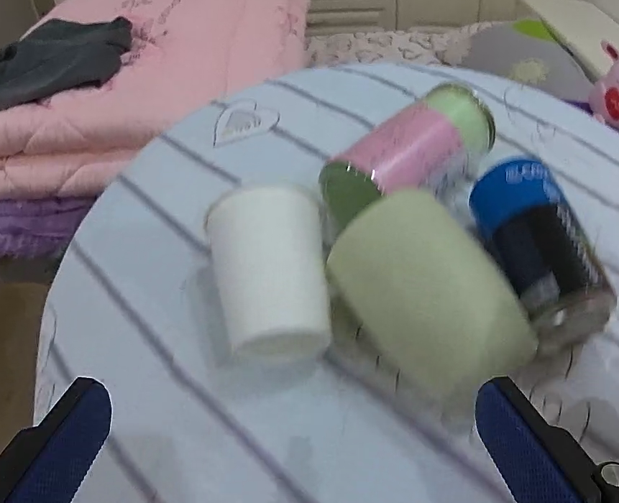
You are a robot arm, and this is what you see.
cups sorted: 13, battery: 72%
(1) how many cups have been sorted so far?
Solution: 13 cups
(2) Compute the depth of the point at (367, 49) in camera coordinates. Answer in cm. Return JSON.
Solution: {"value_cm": 134.7}
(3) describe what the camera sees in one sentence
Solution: Two cups, one white and one pale green, sit next to a pink and green can and a blue and black can on a round table with a striped white top, with pink bedding behind.
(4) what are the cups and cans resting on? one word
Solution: table
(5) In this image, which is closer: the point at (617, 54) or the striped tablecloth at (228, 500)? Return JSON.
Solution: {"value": "striped tablecloth at (228, 500)"}
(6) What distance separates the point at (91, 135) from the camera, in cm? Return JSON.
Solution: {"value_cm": 73.6}
